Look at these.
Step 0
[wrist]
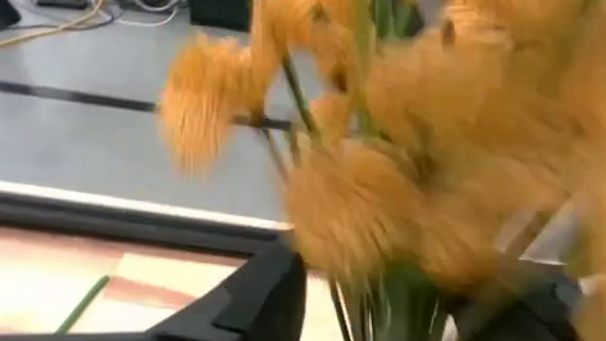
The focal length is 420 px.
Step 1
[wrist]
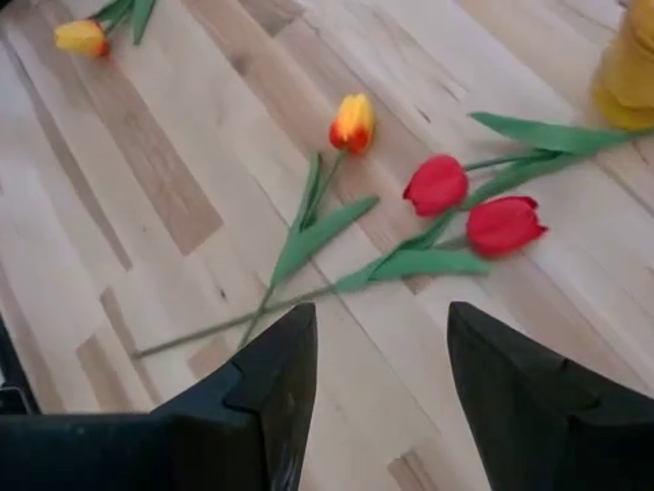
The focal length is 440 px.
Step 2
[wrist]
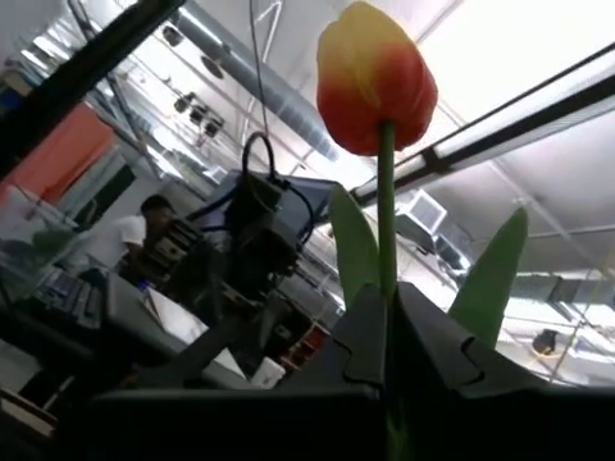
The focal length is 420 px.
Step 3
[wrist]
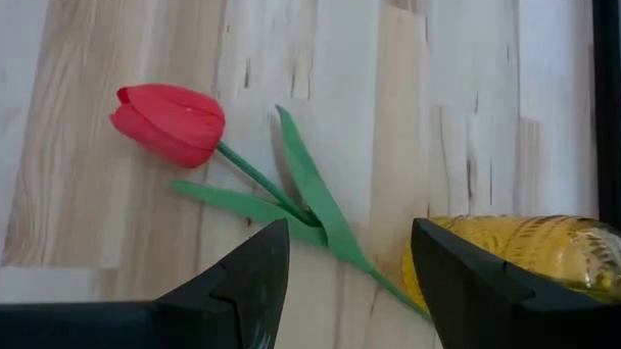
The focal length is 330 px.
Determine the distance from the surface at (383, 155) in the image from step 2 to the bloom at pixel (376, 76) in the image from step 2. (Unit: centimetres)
2.1 centimetres

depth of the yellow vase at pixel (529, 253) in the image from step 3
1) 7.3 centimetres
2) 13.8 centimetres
2

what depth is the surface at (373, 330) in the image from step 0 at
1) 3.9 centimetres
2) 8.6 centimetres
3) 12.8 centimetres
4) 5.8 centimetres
2

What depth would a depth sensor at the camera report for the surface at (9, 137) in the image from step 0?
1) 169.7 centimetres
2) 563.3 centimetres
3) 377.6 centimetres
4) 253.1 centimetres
1

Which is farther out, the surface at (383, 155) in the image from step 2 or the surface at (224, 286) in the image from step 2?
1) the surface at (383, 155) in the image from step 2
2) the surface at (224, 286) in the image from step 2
2

